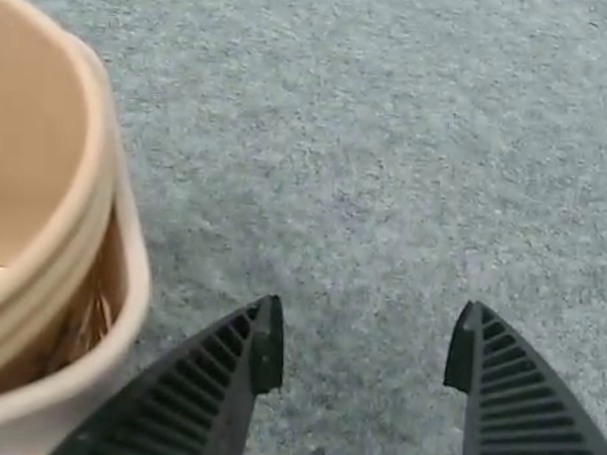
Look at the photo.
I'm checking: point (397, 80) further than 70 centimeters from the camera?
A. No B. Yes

A

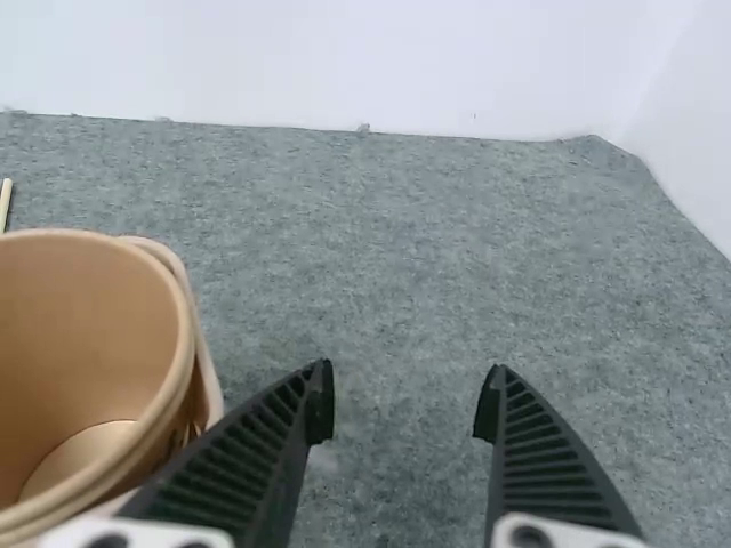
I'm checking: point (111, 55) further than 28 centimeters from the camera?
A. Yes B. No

A

